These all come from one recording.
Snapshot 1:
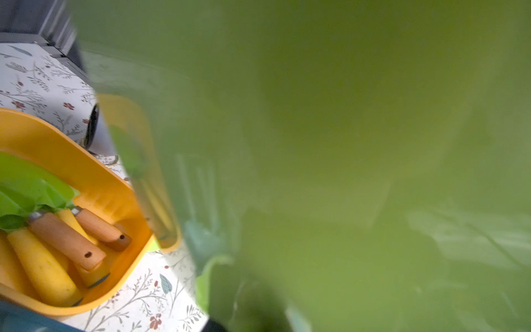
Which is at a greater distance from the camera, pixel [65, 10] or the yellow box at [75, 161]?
pixel [65, 10]
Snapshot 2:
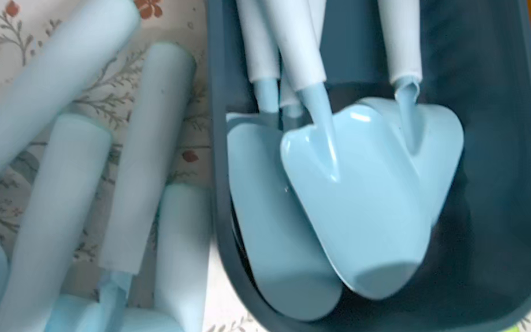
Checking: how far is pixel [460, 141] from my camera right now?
about 22.3 cm
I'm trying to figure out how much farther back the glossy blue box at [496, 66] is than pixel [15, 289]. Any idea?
about 6.9 cm
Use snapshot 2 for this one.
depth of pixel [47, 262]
about 15.5 cm
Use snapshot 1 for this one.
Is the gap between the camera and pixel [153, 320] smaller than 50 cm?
yep
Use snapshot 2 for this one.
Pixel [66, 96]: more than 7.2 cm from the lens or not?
yep
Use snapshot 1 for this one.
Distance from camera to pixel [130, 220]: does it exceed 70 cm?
nope
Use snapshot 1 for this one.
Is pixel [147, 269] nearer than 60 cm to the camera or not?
yep
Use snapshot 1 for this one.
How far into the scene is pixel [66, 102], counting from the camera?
about 37.5 cm
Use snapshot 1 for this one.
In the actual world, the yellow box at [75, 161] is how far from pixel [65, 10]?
about 41.1 cm
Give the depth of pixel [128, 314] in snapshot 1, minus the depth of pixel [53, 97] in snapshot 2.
8.9 cm
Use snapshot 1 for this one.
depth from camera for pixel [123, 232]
about 29.9 cm
